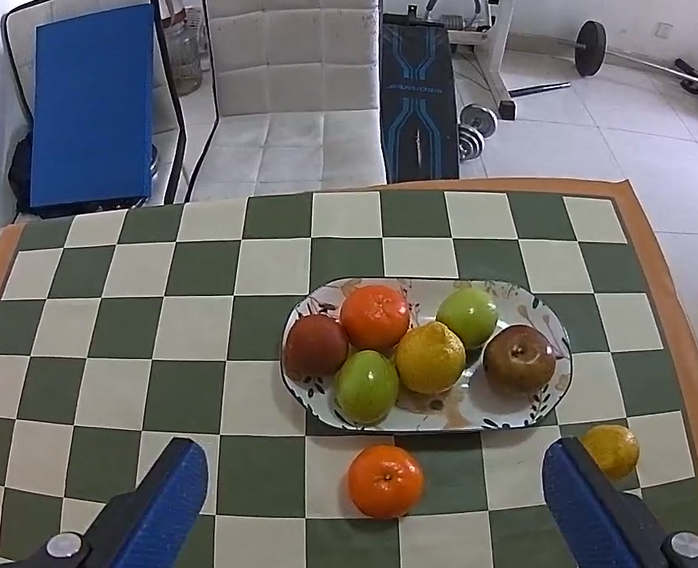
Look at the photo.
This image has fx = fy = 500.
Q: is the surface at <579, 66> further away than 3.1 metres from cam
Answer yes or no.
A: no
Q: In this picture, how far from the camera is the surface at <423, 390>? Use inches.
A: about 16.2 inches
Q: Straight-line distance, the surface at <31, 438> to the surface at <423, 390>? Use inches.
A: about 15.7 inches
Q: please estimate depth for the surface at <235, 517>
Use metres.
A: about 0.387 metres
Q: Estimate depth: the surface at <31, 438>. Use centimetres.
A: about 41.7 centimetres
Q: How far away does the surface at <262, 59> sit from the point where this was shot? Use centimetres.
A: about 105.9 centimetres
